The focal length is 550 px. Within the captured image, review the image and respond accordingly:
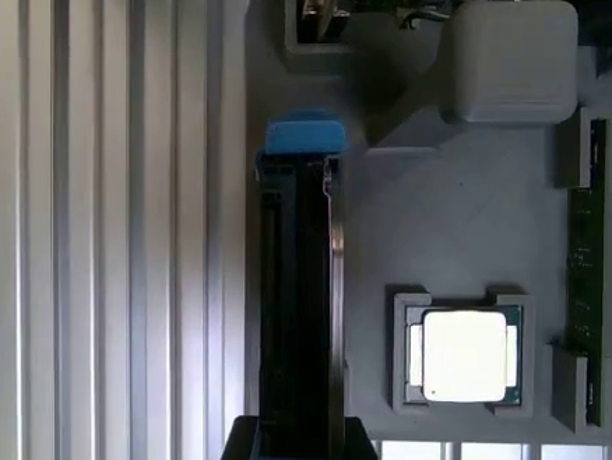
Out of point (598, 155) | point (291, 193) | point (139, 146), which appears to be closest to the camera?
point (291, 193)

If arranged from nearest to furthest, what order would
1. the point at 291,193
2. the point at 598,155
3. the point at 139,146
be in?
the point at 291,193, the point at 598,155, the point at 139,146

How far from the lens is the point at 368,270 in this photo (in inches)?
10.37

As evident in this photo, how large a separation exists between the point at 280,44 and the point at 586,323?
187 mm

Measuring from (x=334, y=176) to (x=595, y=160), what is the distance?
0.174 meters

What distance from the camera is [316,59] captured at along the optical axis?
0.771 ft

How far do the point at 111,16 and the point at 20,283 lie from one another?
0.465 feet

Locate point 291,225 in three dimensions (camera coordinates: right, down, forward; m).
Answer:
(-0.003, -0.001, 0.119)

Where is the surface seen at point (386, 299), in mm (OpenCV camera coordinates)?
(37, 33, 264)

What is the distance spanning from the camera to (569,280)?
0.867 ft

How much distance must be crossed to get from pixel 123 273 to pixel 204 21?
0.430ft

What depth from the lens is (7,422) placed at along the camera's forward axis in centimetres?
26.9

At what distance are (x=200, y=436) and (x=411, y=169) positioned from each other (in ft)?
0.548

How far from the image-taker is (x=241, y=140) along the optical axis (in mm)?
268

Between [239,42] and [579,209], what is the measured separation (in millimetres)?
176

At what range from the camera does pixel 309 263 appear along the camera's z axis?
119mm

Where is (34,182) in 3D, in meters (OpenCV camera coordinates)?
(-0.137, -0.024, 0.264)

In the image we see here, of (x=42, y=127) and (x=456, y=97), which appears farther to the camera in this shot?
(x=42, y=127)

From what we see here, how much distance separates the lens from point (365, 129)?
261 millimetres

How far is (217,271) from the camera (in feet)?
0.885

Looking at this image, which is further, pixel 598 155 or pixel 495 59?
pixel 598 155

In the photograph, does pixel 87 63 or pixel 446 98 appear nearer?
pixel 446 98

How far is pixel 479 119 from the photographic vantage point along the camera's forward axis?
0.134 meters
